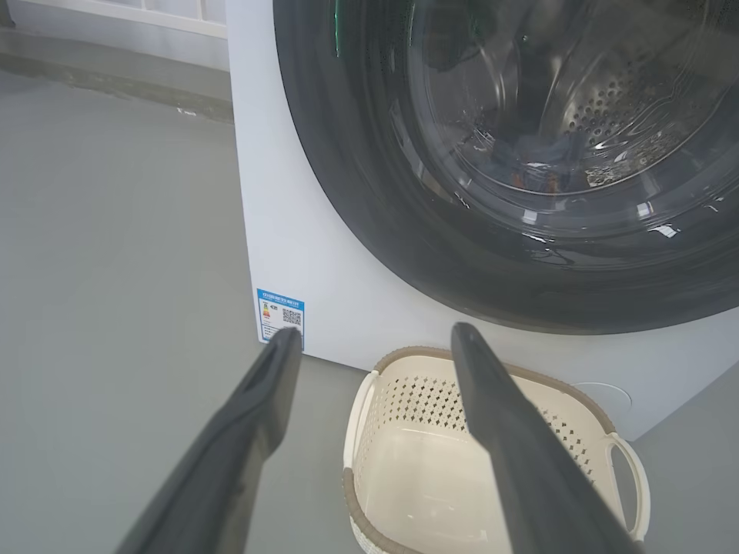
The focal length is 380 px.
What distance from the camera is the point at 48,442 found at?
1.438 feet

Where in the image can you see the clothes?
[538, 166]

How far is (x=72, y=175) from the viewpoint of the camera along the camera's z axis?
763 millimetres

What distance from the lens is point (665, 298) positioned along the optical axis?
0.316 m

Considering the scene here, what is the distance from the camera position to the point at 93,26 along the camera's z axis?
937 mm

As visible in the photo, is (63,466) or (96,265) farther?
(96,265)

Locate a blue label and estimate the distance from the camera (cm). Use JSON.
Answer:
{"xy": [280, 312], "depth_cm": 50.7}

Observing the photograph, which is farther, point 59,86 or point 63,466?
point 59,86

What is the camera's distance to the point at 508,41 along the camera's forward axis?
26.6cm

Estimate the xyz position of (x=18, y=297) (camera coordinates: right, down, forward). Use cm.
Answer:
(-53.4, 3.1, 57.7)

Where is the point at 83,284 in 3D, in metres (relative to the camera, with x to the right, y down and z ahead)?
(-0.458, 0.012, 0.614)

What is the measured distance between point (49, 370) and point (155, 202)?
36.6 centimetres

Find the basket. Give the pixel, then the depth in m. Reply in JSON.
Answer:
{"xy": [388, 362], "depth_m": 0.434}

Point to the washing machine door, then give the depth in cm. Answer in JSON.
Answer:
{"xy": [372, 193], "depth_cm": 32.0}

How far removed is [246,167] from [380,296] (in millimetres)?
202

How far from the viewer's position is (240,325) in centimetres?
59.2

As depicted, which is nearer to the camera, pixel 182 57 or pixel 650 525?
pixel 650 525

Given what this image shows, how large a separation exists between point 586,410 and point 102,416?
57.2cm

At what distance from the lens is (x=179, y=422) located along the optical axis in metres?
0.477

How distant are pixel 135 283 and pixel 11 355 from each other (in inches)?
7.14

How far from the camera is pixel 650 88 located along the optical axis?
0.858ft
